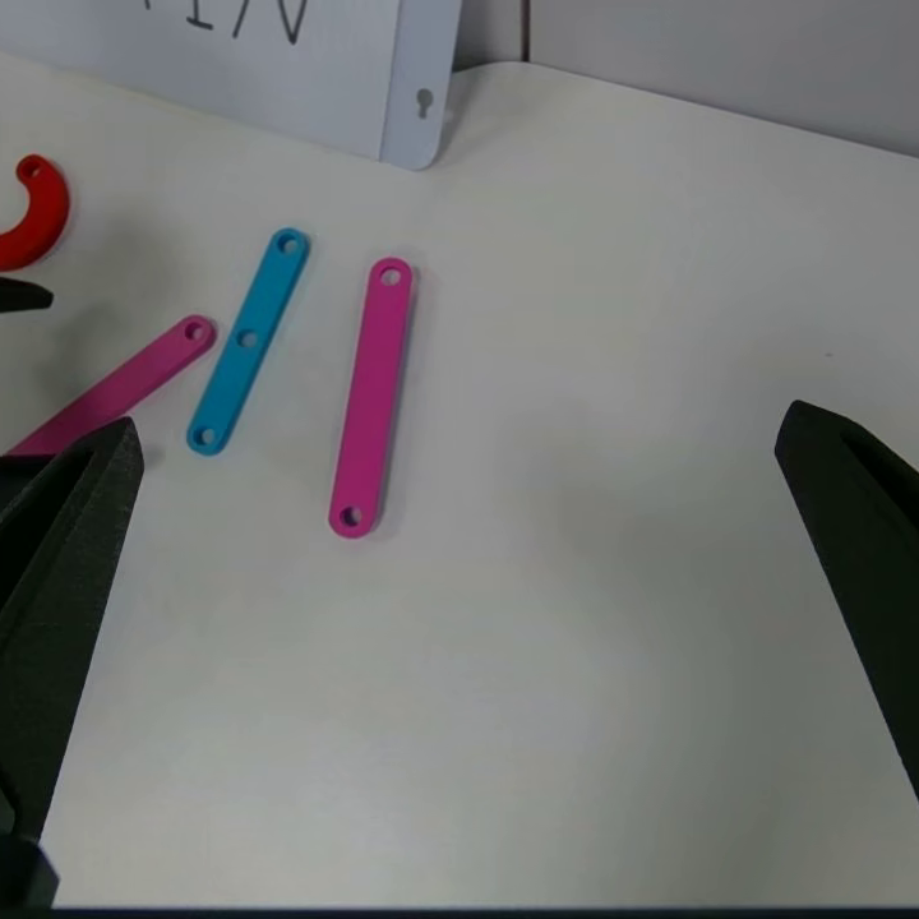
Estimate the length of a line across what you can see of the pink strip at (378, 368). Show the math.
True size ~ 13.4 cm
Edges: (350, 538), (396, 260)
Apparent size = sqrt((396 - 350)**2 + (538 - 260)**2) = 282 px
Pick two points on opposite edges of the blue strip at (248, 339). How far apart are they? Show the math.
True size ~ 12.1 cm
Edges: (200, 453), (296, 230)
Apparent size = sqrt((296 - 200)**2 + (453 - 230)**2) = 243 px
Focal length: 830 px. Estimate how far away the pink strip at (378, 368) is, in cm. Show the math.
Depth = focal length * true size / apparent size = 830 * 13.4 / 282 = 39.4 cm
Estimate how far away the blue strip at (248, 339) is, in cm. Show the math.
Depth = focal length * true size / apparent size = 830 * 12.1 / 243 = 41.3 cm
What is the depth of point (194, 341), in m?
0.403
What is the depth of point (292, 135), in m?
0.428
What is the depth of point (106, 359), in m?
0.415
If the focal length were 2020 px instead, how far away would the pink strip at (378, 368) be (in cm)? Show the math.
Depth = focal length * true size / apparent size = 2020 * 13.4 / 282 = 96.0 cm
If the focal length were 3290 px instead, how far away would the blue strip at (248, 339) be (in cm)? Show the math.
Depth = focal length * true size / apparent size = 3290 * 12.1 / 243 = 163.8 cm
